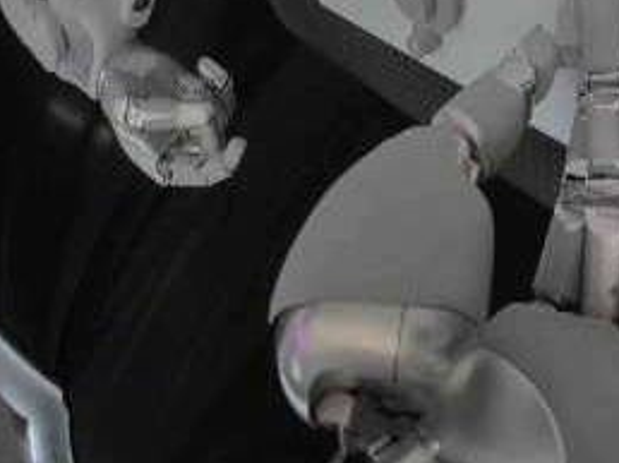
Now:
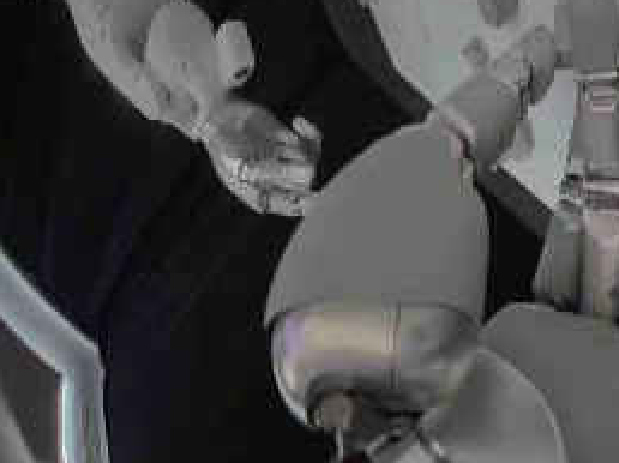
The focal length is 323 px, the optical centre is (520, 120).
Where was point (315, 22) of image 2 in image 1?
[255, 13]
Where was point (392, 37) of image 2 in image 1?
out of view
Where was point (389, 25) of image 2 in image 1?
out of view
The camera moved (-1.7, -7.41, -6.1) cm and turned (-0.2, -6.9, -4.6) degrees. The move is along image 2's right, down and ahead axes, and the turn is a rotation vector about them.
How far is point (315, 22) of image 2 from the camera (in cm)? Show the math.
Match in image 1: (255, 13)
Lens distortion: too large to triangulate
Estimated depth: about 97.6 cm
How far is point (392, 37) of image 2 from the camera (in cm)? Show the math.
Match in image 1: out of view, so can't triangulate
Estimated depth: about 34.3 cm
